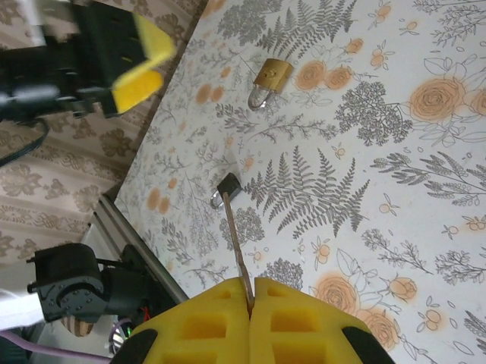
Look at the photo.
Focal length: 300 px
How long would the brass padlock be if I held it up to a ruler? A rough figure will do. Answer: 71 millimeters
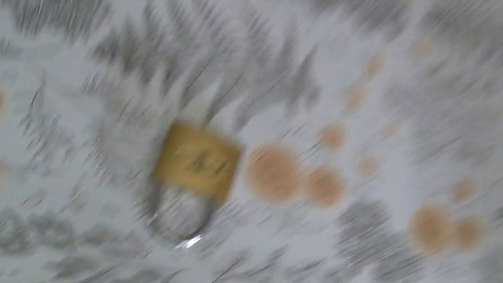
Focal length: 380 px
How long would the small brass padlock be if I held it up to a ruler? A rough figure will do. Answer: 70 millimeters
